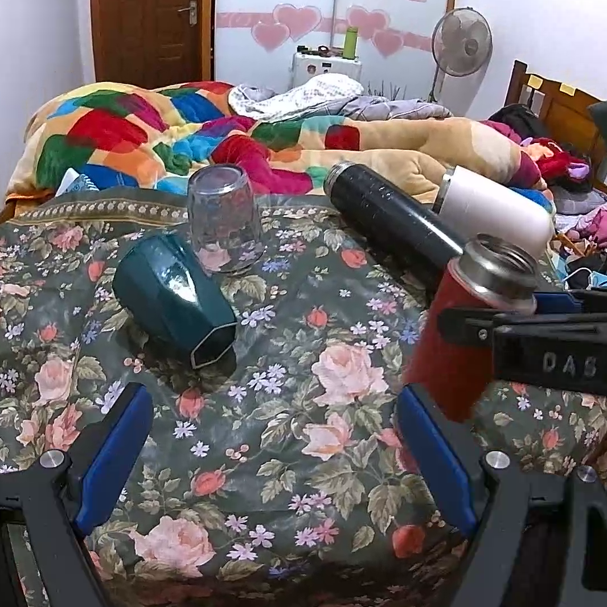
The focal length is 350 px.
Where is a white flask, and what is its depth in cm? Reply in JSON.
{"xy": [496, 211], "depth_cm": 31.4}
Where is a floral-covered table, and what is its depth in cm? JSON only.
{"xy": [274, 467], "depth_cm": 20.4}
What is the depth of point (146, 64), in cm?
210.4
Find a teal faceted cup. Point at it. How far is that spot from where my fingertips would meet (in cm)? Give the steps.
Where the fingertips would meet: pixel (274, 385), depth ≈ 13.1 cm
Teal faceted cup: pixel (177, 302), depth ≈ 22.6 cm
Ahead = object depth - fingertip depth = 22.6 - 13.1 = 9.5 cm
Right of the fingertips ≈ -6.5 cm
Down from the fingertips ≈ -2.9 cm
Distance = √(ahead² + right² + down²) = √(9.5² + (-6.5)² + (-2.9)²) = 11.9 cm
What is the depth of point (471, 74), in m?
1.555
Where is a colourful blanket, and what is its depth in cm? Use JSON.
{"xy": [138, 137], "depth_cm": 64.7}
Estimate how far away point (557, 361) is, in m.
0.088
